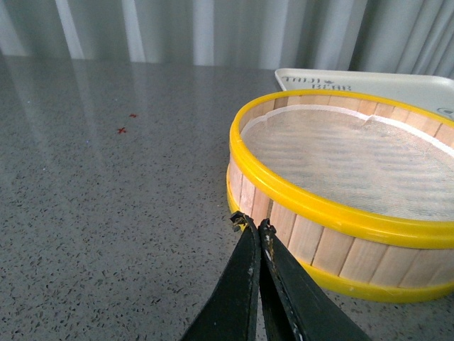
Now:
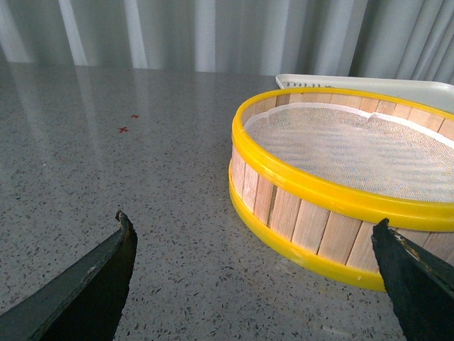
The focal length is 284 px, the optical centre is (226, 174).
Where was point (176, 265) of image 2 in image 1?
[175, 274]
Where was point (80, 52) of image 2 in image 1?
[77, 46]
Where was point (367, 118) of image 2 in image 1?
[365, 120]
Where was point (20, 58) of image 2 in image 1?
[16, 51]
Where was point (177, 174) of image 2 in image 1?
[176, 178]
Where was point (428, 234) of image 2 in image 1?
[418, 251]
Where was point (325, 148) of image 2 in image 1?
[322, 152]
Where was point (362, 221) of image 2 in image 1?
[354, 237]
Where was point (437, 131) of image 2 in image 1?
[433, 135]
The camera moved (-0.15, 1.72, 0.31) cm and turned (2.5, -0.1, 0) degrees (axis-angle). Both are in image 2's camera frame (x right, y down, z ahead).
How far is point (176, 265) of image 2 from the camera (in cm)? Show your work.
In image 1: (175, 274)
Lens distortion: small
With the camera's turn undone = (175, 274) rotated by (-2.5, 0.1, 0) degrees = (175, 288)
Disparity in y = 288 - 265 = 23 px
Pixels from centre = 288 - 174 = 114 px
Depth = (focal length * move down - pixels from centre * move ahead) / disparity = (284 * 1.72 - 114 * 0.31) / 23 = (488.48 - 35.34) / 23 = 453.14 / 23 = 19.7 cm
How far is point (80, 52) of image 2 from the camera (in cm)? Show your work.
In image 1: (77, 46)
Lens distortion: small
With the camera's turn undone = (77, 46) rotated by (-2.5, 0.1, 0) degrees = (80, 61)
Disparity in y = 61 - 52 = 9 px, too small to triangulate
Depth by eye ~ 64.4 cm
